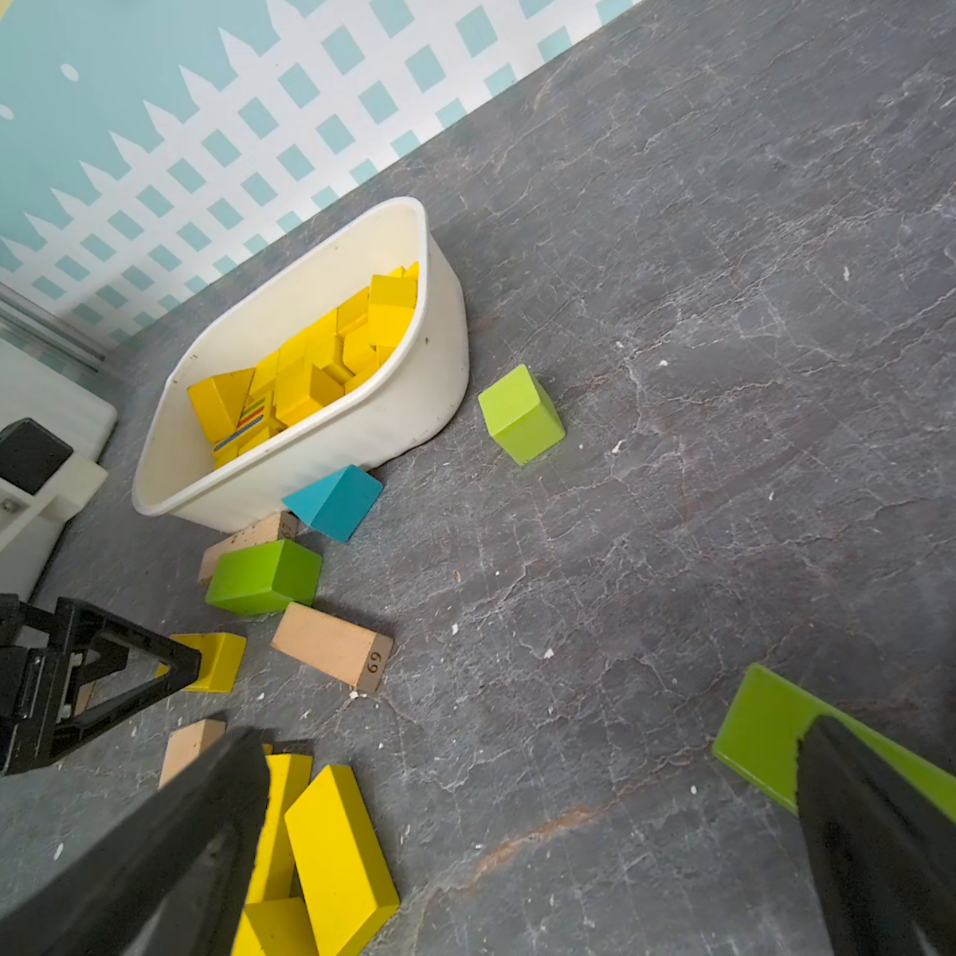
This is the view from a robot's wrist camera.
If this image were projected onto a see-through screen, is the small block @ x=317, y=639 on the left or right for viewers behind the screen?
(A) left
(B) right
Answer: B
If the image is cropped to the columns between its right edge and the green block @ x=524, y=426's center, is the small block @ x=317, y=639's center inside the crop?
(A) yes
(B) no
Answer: B
